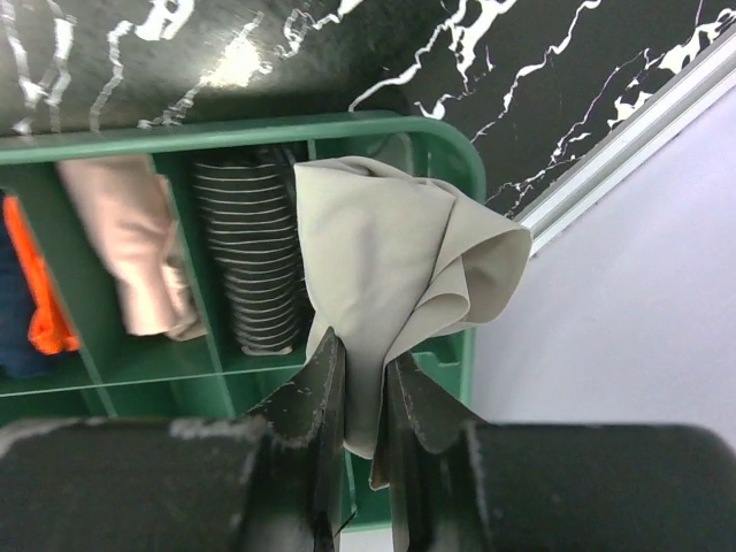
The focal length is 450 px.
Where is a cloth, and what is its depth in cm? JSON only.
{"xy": [409, 263], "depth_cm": 11.6}
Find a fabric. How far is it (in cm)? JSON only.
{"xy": [52, 336], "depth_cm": 20.3}
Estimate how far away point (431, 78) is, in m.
0.231
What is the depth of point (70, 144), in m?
0.155
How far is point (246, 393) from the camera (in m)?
0.253
